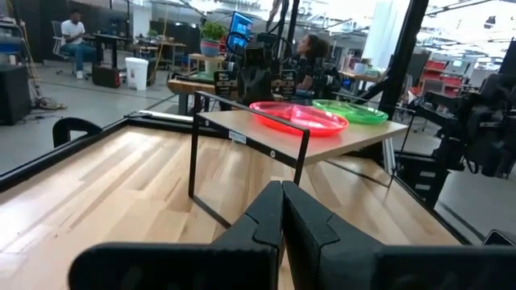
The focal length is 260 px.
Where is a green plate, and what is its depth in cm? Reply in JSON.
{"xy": [359, 113], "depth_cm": 54.7}
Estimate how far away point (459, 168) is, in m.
0.785
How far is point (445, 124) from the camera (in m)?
0.782
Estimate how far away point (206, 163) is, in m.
0.592
